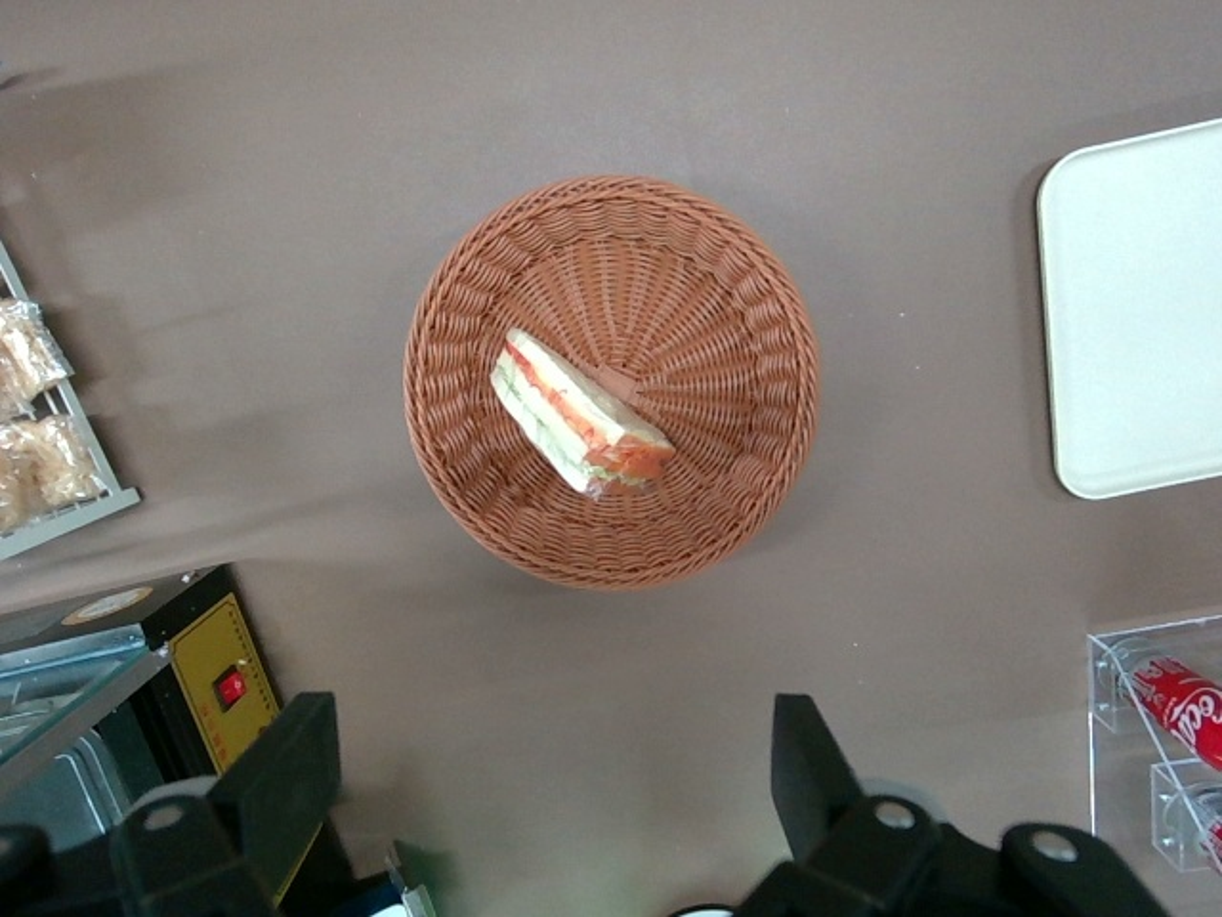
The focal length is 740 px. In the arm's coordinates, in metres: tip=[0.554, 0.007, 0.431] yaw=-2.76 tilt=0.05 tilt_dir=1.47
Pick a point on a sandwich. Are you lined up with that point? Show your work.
Sandwich: at (579, 417)
Where the gripper would land: (604, 451)
Error right in the image ~ -0.017 m
Error up in the image ~ 0.020 m
Image right, in the arm's axes = (cos(yaw), sin(yaw)) = (cos(-2.76), sin(-2.76)) = (-0.928, -0.372)
Image up, in the arm's axes = (-sin(yaw), cos(yaw)) = (0.372, -0.928)
Move = error right * image right + error up * image up = -0.017 * (-0.928, -0.372) + 0.020 * (0.372, -0.928) = (0.023, -0.012) m
Target = tip + move = (0.554, 0.007) + (0.023, -0.012) = (0.577, -0.005) m
Length of the move = sqrt(0.023**2 + (-0.012)**2) = 0.026 m
Lined up (within 0.02 m)? 0.026 >= 0.02, so no
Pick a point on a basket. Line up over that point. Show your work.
Basket: at (766, 304)
Where the gripper would land: (604, 451)
Error right in the image ~ 0.112 m
Error up in the image ~ 0.089 m
Image right, in the arm's axes = (cos(yaw), sin(yaw)) = (cos(-2.76), sin(-2.76)) = (-0.928, -0.372)
Image up, in the arm's axes = (-sin(yaw), cos(yaw)) = (0.372, -0.928)
Move = error right * image right + error up * image up = 0.112 * (-0.928, -0.372) + 0.089 * (0.372, -0.928) = (-0.071, -0.124) m
Target = tip + move = (0.554, 0.007) + (-0.071, -0.124) = (0.483, -0.117) m
Length of the move = sqrt((-0.071)**2 + (-0.124)**2) = 0.143 m
Lined up to begin with (within 0.02 m)? 0.143 >= 0.02, so no
